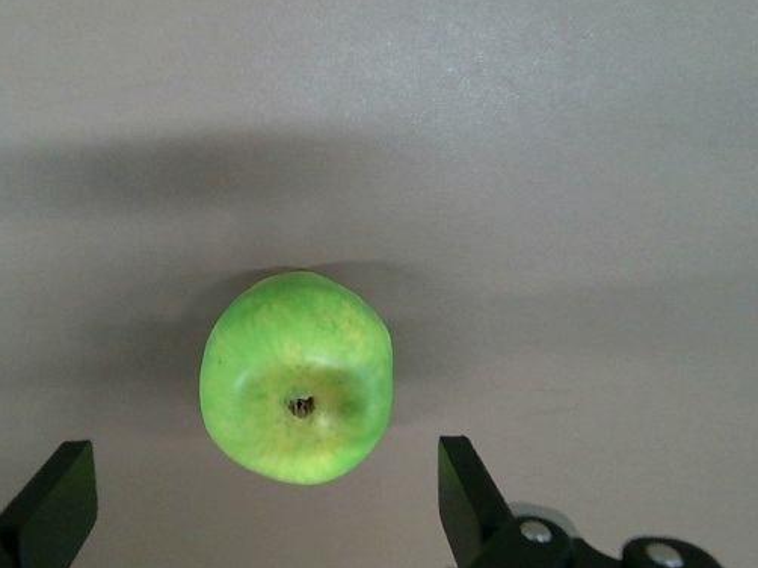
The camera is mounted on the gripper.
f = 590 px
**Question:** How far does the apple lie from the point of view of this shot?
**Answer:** approximately 20.9 cm

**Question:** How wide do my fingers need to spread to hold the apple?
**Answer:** approximately 7.5 cm

